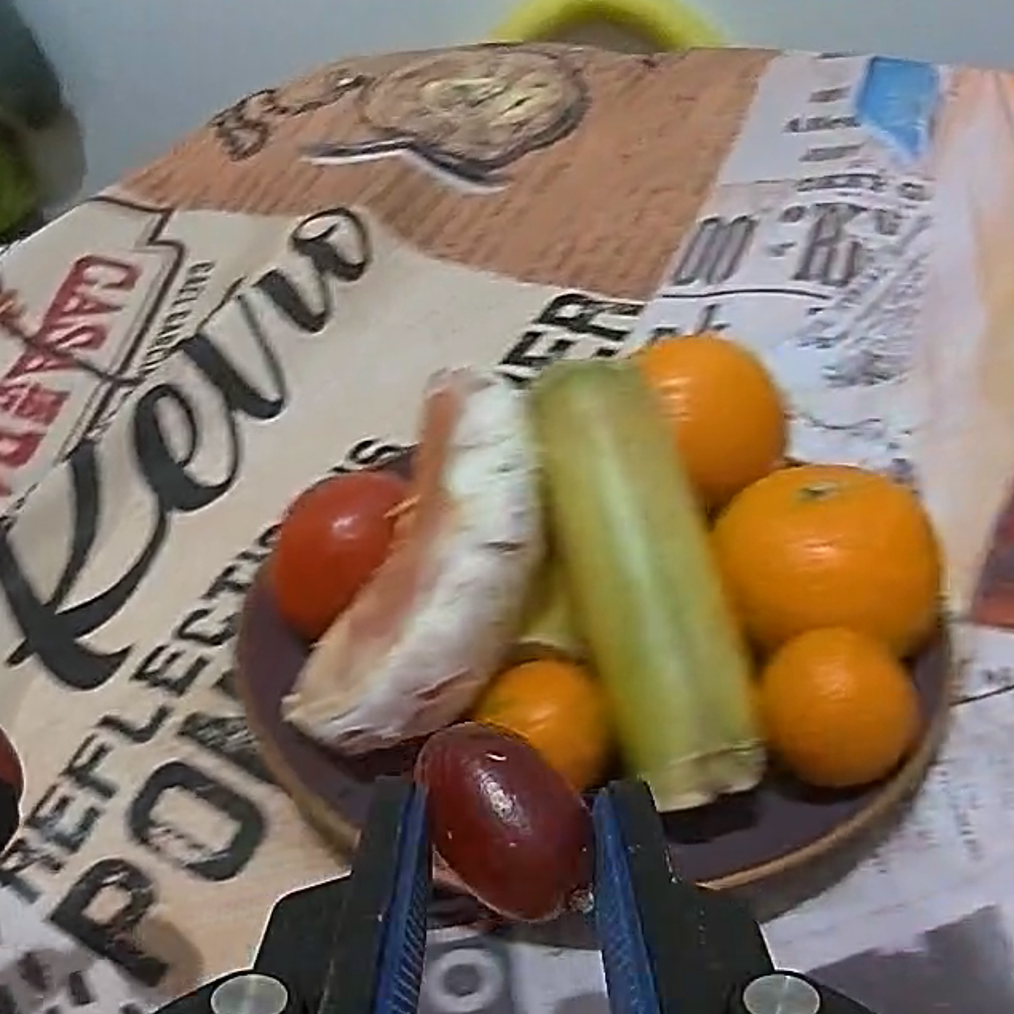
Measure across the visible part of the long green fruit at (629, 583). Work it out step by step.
True span: about 3.4 cm
Edge pixels: (572, 603), (713, 556)
Span in the image = sqrt((713 - 572)^2 + (603 - 556)^2) = 149 px
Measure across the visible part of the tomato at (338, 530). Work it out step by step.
True span: about 4.6 cm
Edge pixels: (277, 606), (386, 473)
Span in the image = sqrt((386 - 277)^2 + (606 - 473)^2) = 172 px
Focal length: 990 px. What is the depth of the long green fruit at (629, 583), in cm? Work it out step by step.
Distance = focal length * true span / span in the image = 990 * 3.4 / 149 = 22.6 cm
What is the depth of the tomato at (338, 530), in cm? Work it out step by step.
Distance = focal length * true span / span in the image = 990 * 4.6 / 172 = 26.5 cm
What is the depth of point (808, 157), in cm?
45.1
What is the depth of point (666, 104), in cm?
51.2
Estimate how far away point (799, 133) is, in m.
0.469
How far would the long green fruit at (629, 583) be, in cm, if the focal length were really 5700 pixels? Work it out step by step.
Distance = focal length * true span / span in the image = 5700 * 3.4 / 149 = 130.1 cm
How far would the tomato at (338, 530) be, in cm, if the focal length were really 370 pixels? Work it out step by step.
Distance = focal length * true span / span in the image = 370 * 4.6 / 172 = 9.9 cm
